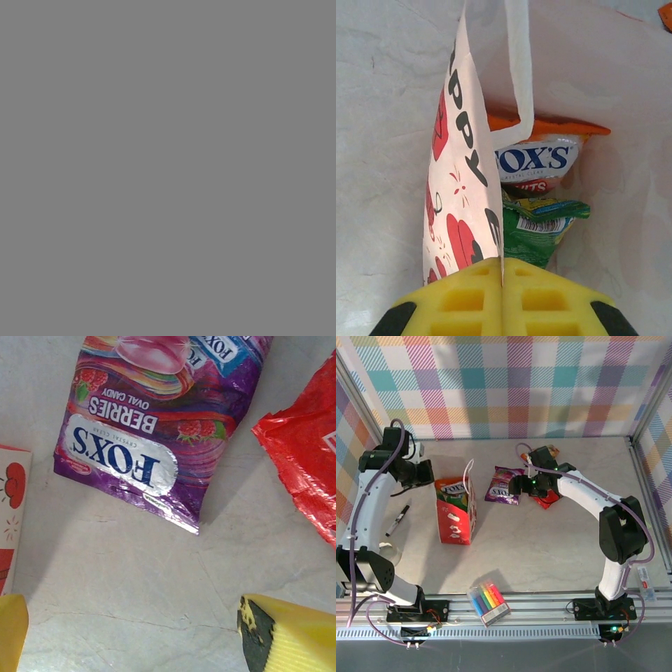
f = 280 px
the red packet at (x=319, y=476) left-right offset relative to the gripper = 8.0 cm to the right
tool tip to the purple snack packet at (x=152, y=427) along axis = 10.6 cm
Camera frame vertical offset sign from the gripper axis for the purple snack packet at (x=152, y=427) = Up
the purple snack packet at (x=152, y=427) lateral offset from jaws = 1.3 cm to the right
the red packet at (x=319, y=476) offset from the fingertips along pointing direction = 4.2 cm
